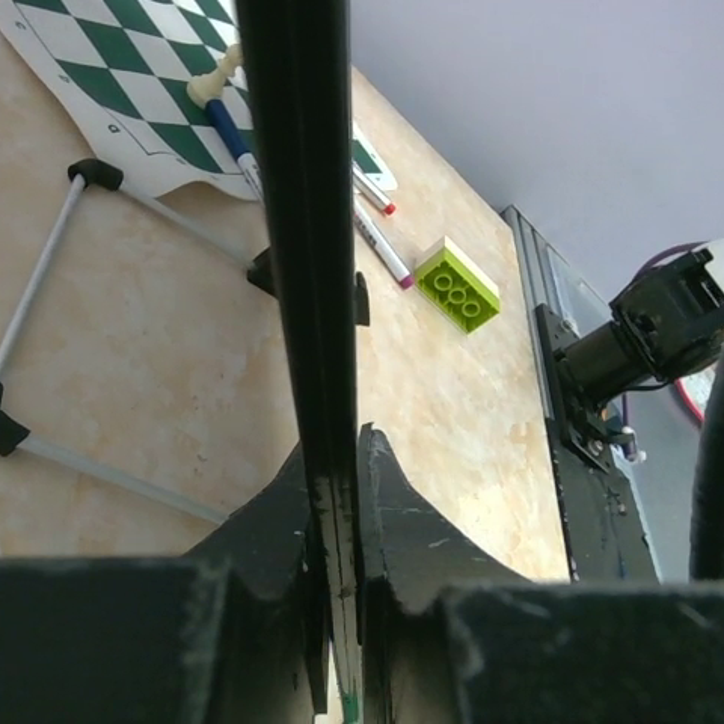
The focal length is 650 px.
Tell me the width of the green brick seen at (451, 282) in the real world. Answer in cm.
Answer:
It's about 4.1 centimeters across.
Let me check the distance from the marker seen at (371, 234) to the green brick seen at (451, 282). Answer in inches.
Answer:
Around 2.9 inches.
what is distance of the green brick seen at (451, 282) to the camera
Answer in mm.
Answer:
Maybe 498 millimeters.
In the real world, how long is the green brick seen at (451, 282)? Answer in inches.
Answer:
2.8 inches.
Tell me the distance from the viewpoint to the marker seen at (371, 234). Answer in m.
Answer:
It's 0.474 meters away.
